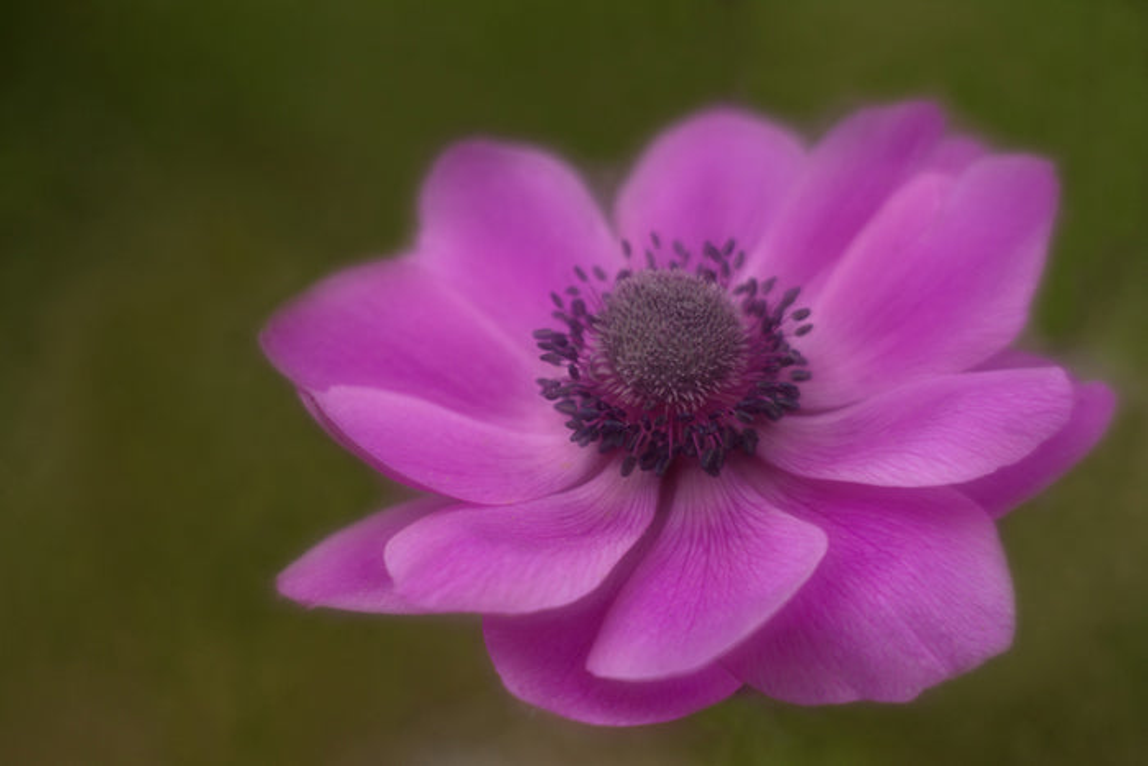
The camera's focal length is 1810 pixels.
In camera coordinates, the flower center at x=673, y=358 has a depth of 16.5 cm.
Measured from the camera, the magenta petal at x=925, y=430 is 15.2 cm away.
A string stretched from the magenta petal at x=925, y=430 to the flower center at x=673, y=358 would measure 2.5 cm.
